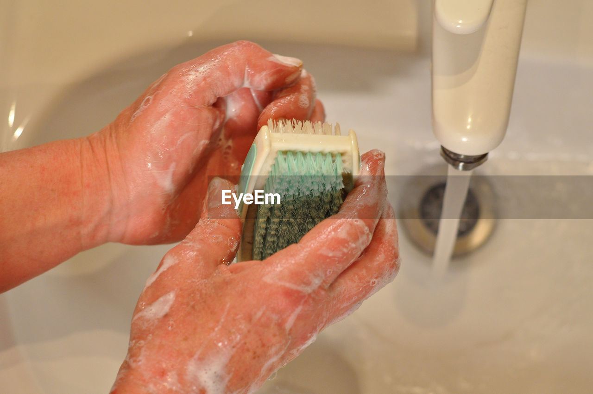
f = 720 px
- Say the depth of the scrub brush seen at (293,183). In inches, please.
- 12.4 in
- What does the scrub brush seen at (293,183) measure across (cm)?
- 4.7 cm
